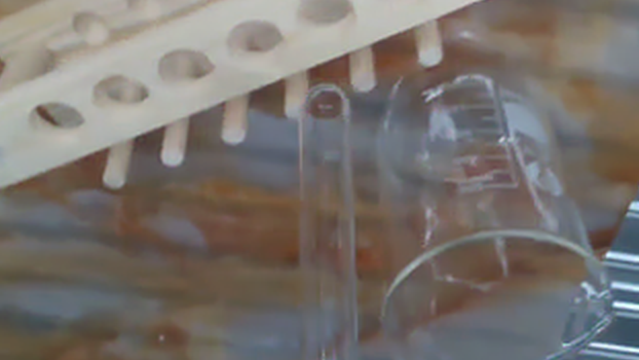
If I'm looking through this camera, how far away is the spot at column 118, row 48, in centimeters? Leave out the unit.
34.7
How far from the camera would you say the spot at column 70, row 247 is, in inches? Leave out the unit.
20.8
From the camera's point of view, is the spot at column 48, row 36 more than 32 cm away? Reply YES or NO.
YES
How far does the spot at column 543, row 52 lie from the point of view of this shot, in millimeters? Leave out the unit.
439
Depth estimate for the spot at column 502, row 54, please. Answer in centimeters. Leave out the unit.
43.9
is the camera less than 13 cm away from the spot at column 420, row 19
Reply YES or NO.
NO
